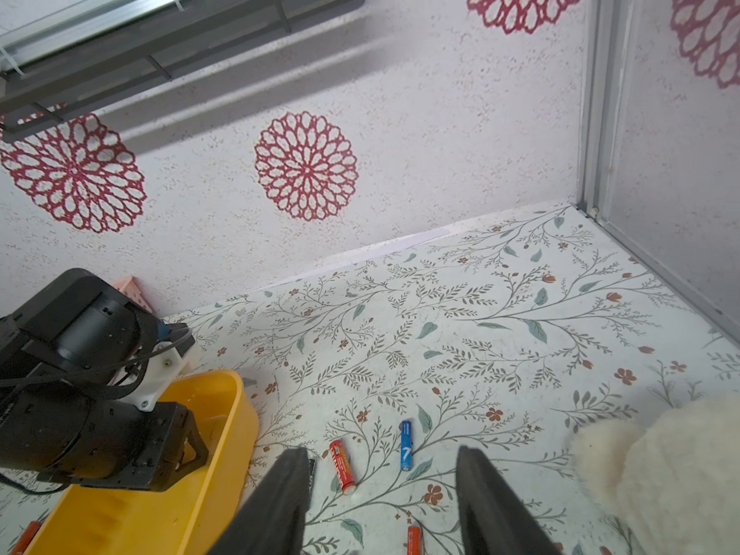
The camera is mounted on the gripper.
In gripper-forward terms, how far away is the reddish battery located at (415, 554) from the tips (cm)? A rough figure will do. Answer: 7
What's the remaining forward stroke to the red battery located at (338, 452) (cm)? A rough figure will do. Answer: 15
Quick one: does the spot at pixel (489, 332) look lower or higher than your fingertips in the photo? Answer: higher
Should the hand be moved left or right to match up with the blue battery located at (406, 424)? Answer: right
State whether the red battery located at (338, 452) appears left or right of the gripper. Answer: left
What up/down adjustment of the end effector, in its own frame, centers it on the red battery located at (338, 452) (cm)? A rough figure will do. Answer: 19 down
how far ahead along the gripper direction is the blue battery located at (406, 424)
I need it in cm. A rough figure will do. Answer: 17
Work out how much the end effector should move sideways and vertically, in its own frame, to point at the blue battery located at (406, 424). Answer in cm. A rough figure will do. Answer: 2 to the right, then 18 down
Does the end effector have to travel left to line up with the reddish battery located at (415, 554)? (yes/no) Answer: no
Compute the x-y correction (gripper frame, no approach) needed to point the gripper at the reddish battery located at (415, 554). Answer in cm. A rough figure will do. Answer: 3 to the right, then 20 down
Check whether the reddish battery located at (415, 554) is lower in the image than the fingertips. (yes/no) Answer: yes
